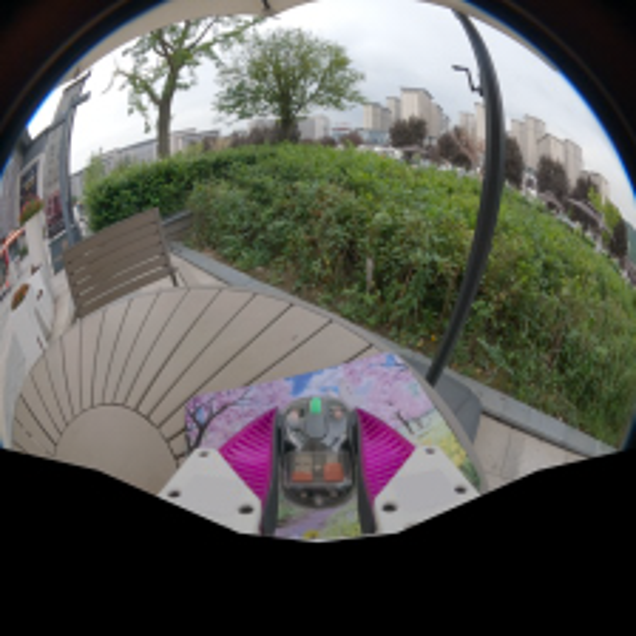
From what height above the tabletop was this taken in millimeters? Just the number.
235
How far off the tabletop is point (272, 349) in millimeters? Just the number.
0
